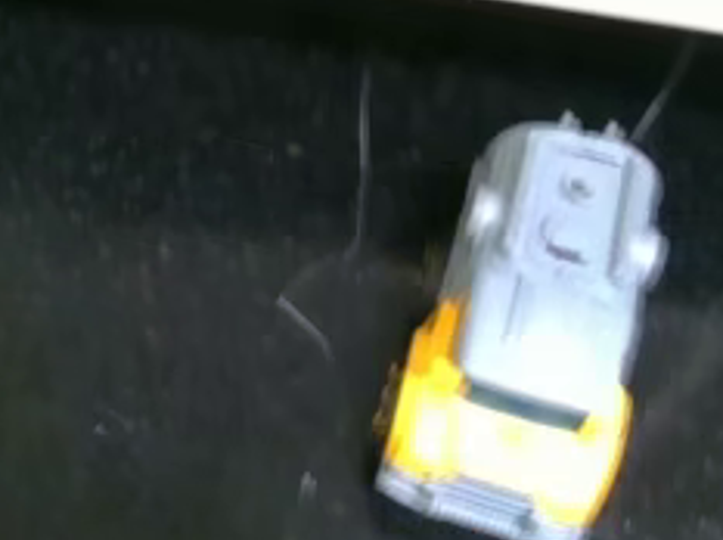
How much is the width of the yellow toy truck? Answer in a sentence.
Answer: The width of the yellow toy truck is 5.0 centimetres.
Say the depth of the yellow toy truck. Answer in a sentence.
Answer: The yellow toy truck appears at a camera distance of 25.1 centimetres.
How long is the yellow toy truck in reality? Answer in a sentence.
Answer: In real life, the yellow toy truck is about 11.0 centimetres long.
